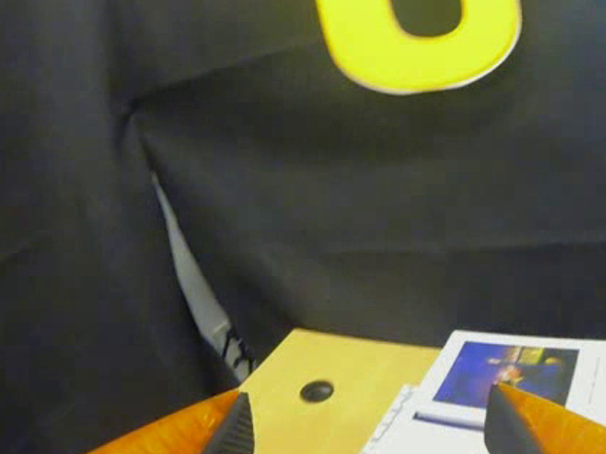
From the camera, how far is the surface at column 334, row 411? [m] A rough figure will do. I'd say 0.64 m.
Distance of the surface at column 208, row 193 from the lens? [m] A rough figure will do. I'd estimate 0.96 m.
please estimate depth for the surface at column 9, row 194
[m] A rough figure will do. Its depth is about 0.78 m.
